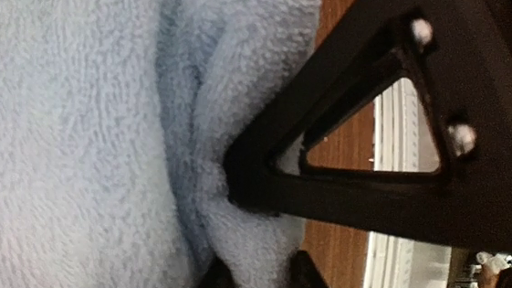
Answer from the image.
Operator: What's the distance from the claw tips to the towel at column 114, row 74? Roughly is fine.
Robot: 0.07m
